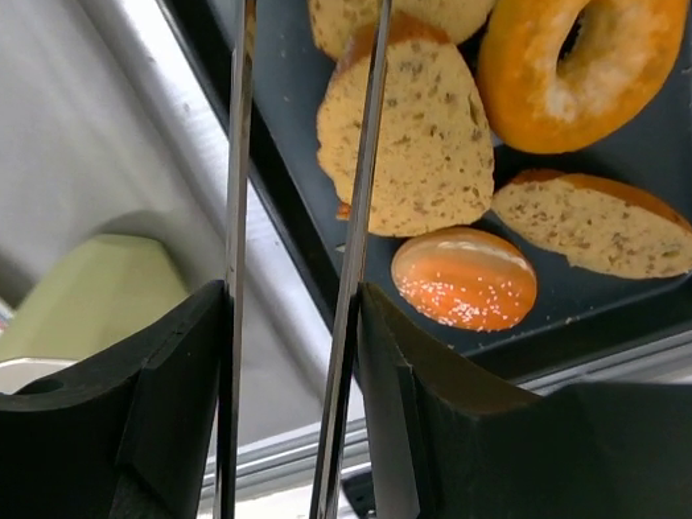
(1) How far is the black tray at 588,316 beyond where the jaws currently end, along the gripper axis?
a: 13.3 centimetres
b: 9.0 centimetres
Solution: b: 9.0 centimetres
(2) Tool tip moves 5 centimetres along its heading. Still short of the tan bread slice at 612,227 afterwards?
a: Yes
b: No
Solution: a: Yes
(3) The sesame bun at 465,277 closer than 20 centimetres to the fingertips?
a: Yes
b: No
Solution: a: Yes
